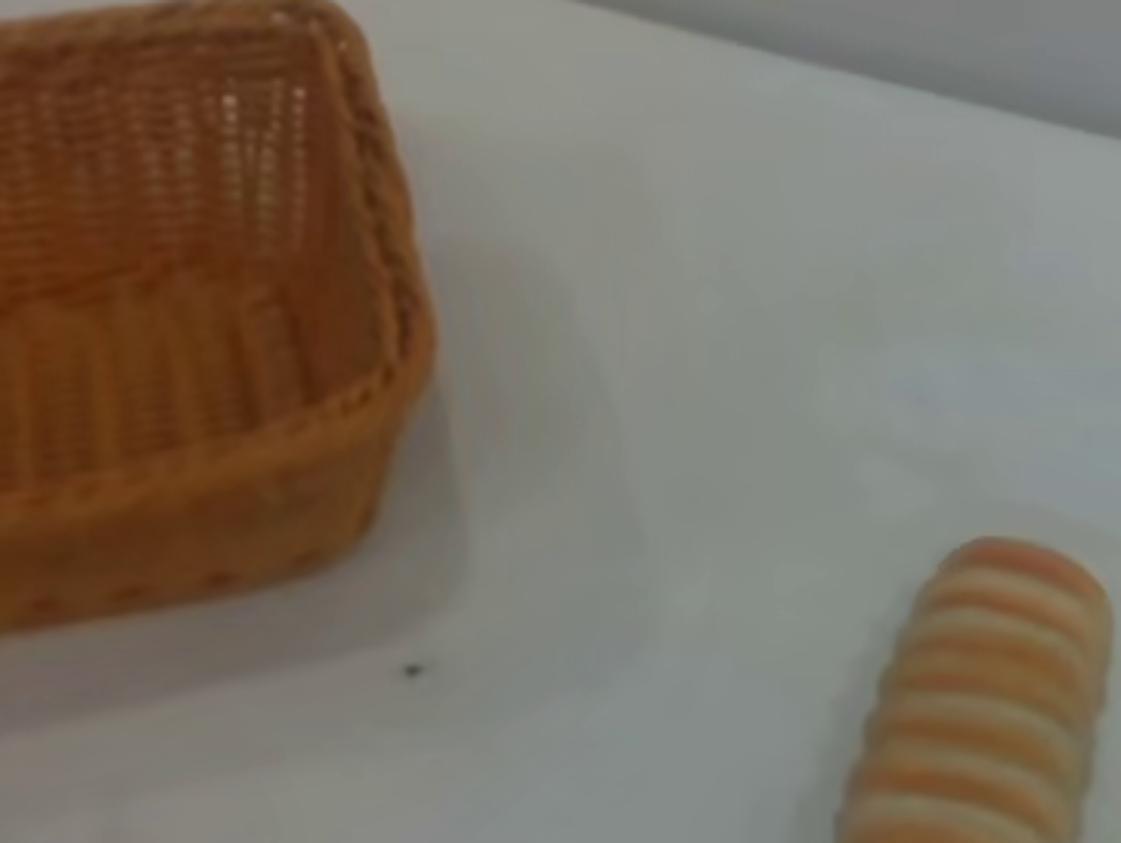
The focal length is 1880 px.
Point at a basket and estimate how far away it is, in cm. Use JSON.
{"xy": [113, 289], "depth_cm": 62.5}
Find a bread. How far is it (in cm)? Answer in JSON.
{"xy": [973, 757], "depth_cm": 50.7}
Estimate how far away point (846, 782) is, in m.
0.523
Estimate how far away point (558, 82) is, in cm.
74.3
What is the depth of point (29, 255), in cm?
61.7
